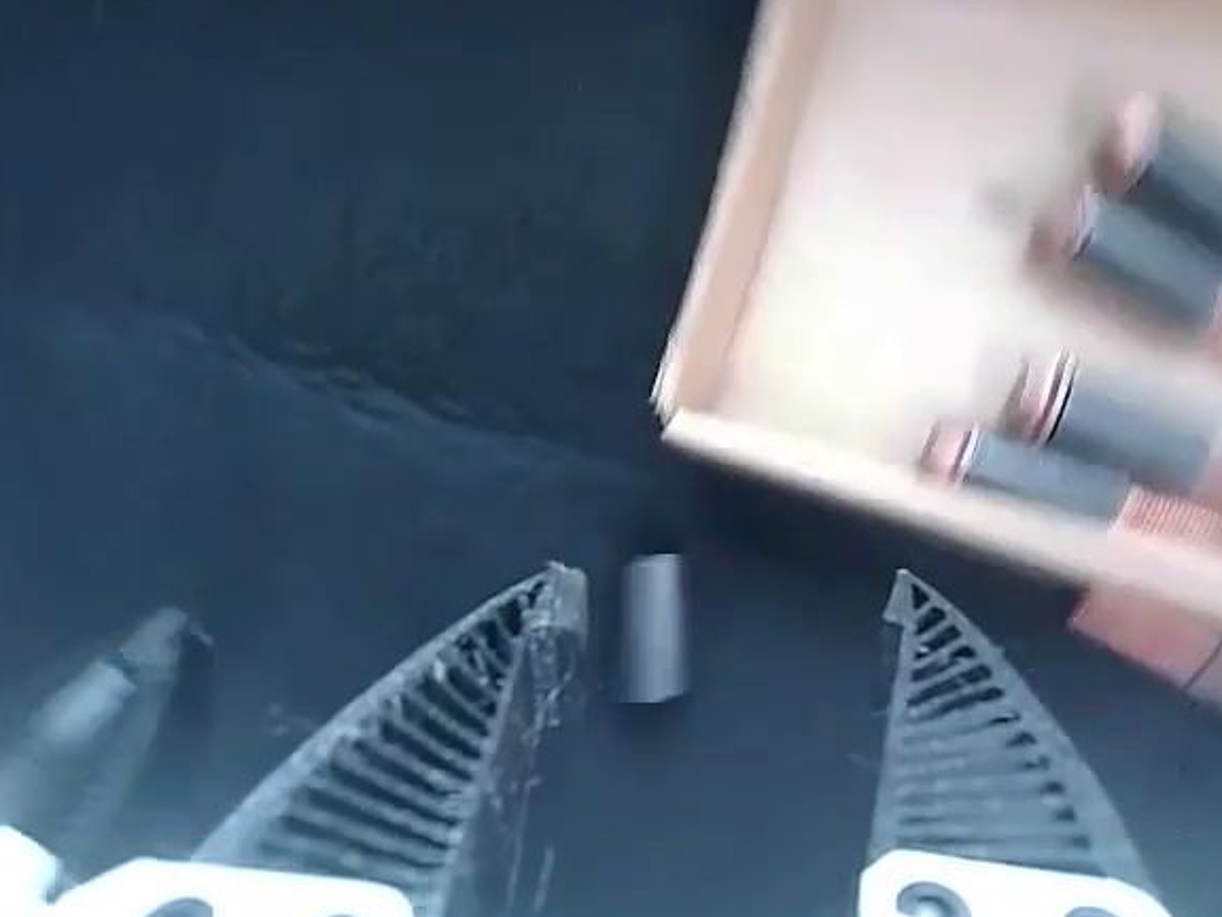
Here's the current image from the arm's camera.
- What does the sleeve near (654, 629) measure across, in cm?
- ~1.7cm
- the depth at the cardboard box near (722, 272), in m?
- ~0.241m
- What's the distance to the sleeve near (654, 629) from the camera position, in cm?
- ~24.8cm
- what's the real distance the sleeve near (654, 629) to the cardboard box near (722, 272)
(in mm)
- ~92mm
